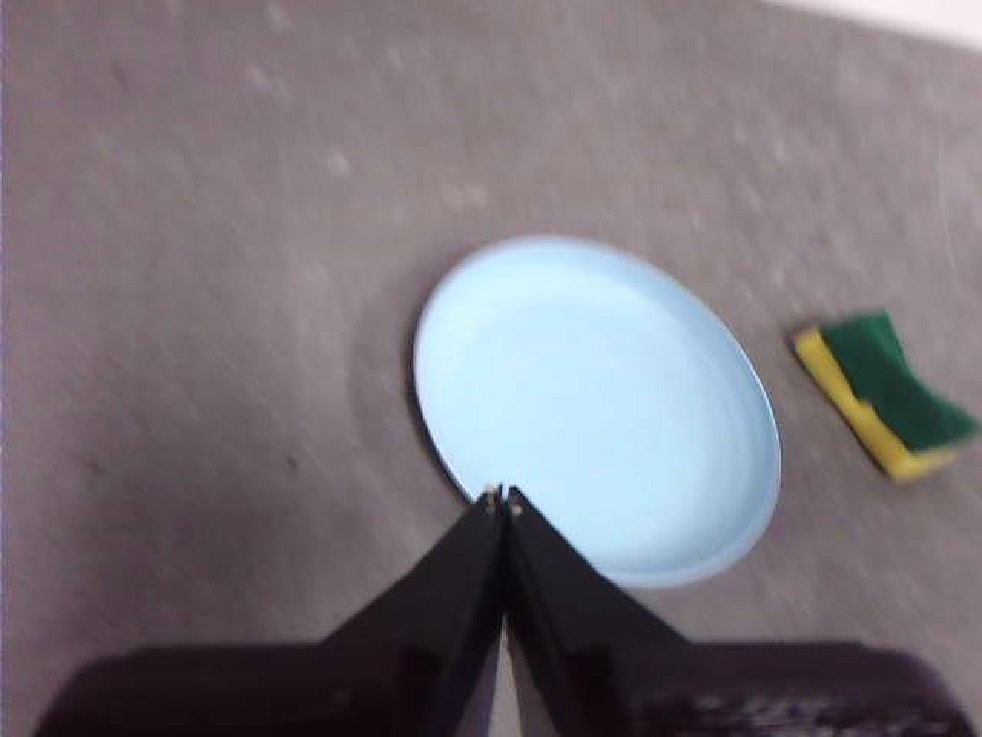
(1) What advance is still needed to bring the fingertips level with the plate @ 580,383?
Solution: 0.237m
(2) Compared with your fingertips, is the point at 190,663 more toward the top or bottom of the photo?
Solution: Bottom
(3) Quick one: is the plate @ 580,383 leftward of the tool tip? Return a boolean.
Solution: False
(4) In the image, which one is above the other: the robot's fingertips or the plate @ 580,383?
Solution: The plate @ 580,383
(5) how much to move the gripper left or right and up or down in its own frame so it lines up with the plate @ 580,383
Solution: Right 0.042m and down 0.068m
